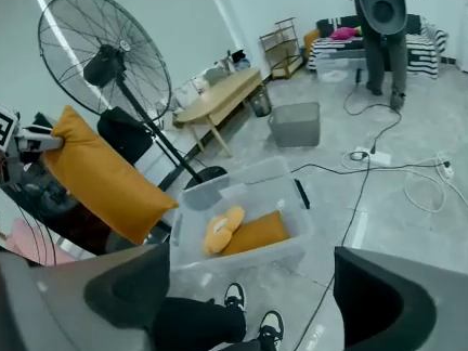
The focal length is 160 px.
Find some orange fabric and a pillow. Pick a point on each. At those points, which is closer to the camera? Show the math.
Orange fabric: at (268, 231), depth ≈ 73.3 cm
Pillow: at (107, 184), depth ≈ 29.7 cm
Compare the depths: 29.7 < 73.3
Answer: pillow
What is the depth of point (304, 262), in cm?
65.8
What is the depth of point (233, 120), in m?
1.87
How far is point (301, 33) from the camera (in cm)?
209.4
